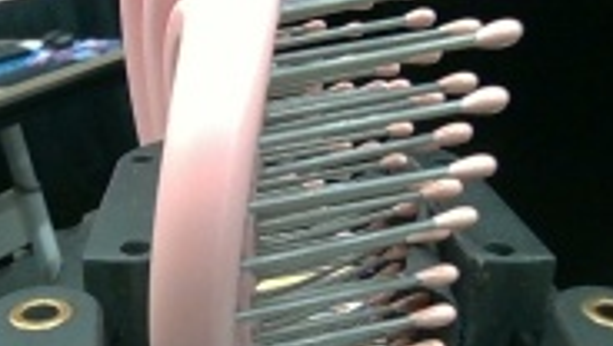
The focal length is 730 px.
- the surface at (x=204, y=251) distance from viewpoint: 72 mm
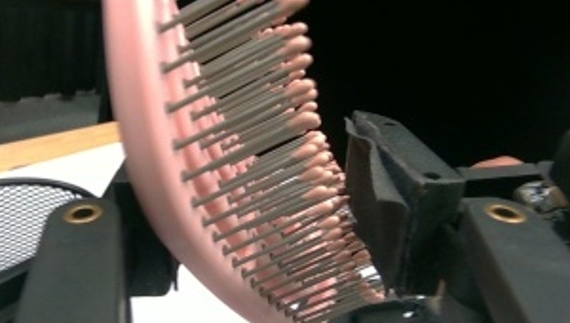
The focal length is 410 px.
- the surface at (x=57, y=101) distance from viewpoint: 2204 mm
